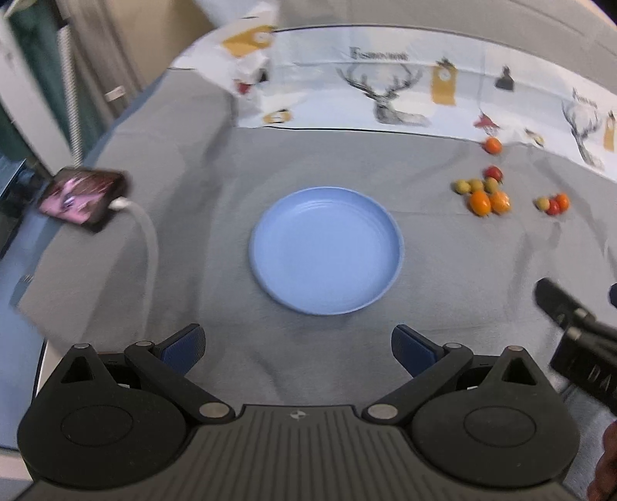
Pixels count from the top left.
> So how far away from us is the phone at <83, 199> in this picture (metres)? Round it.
Its depth is about 0.25m.
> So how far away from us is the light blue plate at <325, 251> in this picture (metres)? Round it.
Its depth is about 0.38m.
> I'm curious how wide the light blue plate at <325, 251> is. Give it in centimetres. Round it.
Around 20cm, I'd say.
